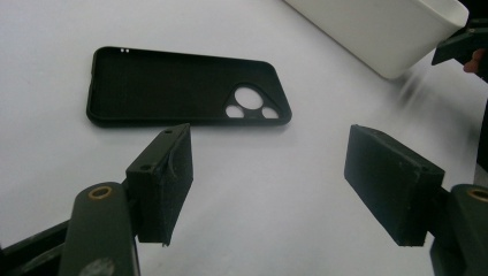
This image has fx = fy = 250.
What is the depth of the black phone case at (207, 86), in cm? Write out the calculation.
Actual size ~ 17.1 cm
Edge pixels: (90, 86), (281, 86)
Size in pixels = 281 - 90 = 191 px
Depth = focal length * actual size / size in pixels = 250 * 17.1 / 191 = 22.4 cm
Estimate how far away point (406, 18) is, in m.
0.284
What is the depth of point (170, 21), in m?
0.267
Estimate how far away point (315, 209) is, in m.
0.201
